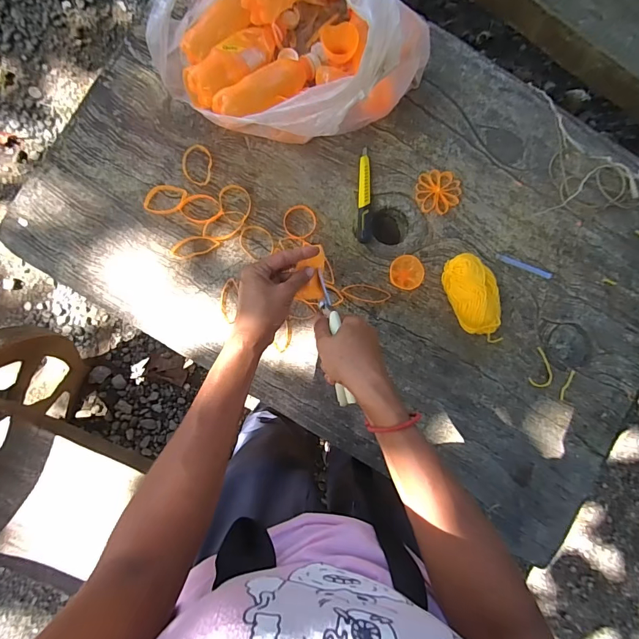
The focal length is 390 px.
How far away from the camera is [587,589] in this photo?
1.33 metres

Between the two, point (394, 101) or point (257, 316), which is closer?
point (257, 316)

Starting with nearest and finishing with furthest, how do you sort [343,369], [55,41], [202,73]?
[343,369], [202,73], [55,41]

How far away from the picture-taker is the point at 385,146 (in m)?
0.57

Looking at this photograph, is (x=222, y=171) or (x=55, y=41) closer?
(x=222, y=171)

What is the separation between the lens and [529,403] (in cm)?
57.4

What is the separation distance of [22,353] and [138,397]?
41.1 cm

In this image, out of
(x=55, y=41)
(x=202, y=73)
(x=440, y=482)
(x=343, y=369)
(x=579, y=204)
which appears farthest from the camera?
(x=55, y=41)

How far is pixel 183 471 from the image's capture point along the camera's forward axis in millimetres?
339

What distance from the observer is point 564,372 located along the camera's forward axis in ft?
1.90

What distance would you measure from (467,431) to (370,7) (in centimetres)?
54.0

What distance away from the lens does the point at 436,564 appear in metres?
0.33

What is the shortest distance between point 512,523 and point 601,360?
0.27 metres

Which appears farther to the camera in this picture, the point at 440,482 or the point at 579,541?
the point at 579,541

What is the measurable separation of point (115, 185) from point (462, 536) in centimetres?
59.9

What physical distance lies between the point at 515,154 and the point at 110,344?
4.037ft

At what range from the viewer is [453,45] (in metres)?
0.58

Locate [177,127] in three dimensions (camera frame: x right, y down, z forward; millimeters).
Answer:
(-205, -277, 561)

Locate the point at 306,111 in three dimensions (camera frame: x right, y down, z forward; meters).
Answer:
(-0.016, -0.247, 0.462)

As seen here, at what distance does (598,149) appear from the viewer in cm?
59.0

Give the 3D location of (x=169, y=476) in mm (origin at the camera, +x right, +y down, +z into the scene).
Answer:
(-128, 135, 334)

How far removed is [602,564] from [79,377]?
1.83 metres

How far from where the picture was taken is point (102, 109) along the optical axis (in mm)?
551
